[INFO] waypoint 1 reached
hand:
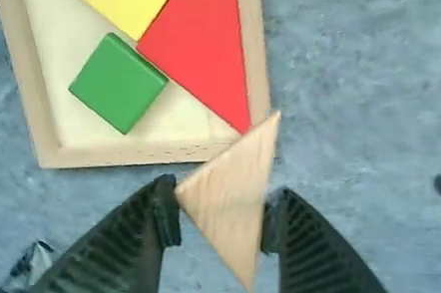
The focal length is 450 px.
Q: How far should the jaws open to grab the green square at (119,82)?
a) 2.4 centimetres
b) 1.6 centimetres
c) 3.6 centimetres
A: c
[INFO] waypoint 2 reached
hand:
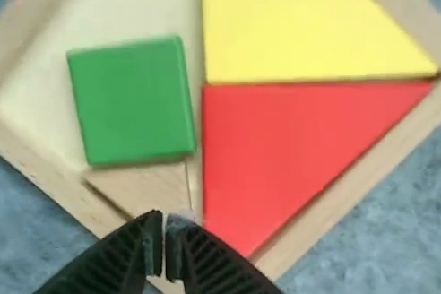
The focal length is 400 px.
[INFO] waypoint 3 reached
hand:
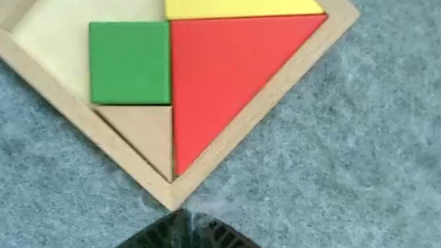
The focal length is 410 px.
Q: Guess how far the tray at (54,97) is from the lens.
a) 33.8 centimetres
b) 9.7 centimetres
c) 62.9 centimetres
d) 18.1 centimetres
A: d
